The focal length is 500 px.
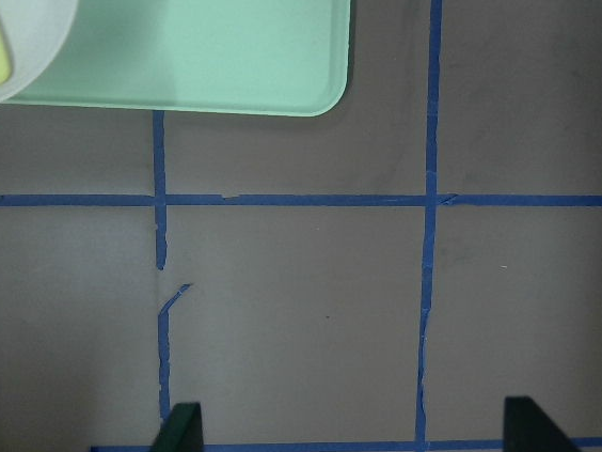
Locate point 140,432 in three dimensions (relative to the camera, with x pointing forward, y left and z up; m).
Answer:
(0.470, 0.152, -0.195)

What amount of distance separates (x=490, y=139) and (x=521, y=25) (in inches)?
4.06

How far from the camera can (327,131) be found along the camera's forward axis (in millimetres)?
444

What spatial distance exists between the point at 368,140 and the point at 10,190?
32.2cm

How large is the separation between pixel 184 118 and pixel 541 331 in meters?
0.388

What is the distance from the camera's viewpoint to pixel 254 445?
47.4 cm

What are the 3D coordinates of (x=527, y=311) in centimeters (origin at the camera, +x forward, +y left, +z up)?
(46.5, -21.6, -8.1)

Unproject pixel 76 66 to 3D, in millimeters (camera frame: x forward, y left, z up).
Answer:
(433, 194, 137)

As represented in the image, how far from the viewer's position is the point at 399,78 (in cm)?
44.0

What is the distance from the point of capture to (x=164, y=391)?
0.466m

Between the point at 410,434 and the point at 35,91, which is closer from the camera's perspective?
the point at 35,91

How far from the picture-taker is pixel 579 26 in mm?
438

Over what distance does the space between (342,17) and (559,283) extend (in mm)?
316

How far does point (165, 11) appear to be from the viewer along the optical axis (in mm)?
428

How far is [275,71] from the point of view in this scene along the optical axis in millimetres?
436

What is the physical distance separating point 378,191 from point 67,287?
296 millimetres

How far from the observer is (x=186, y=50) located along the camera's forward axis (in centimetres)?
43.2

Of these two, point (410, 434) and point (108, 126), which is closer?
point (108, 126)

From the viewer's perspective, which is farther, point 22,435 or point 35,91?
point 22,435

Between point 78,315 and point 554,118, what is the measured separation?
0.471 meters

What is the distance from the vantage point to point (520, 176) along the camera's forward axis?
45.2 centimetres
